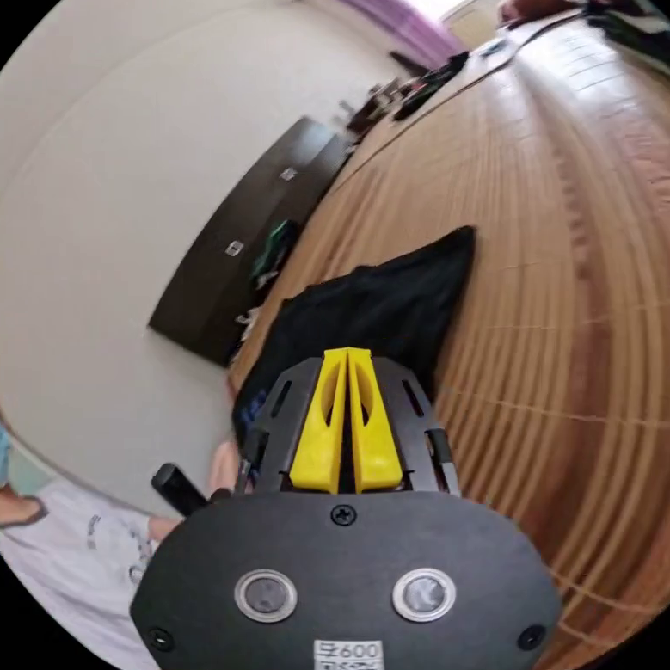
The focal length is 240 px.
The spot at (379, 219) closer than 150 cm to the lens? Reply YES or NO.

YES

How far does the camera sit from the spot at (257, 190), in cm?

191.7 cm

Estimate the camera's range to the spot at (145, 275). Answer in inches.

65.1 in

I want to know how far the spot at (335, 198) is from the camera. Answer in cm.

131.2 cm

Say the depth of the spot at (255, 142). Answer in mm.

1916 mm

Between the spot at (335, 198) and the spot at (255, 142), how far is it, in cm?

152.7 cm

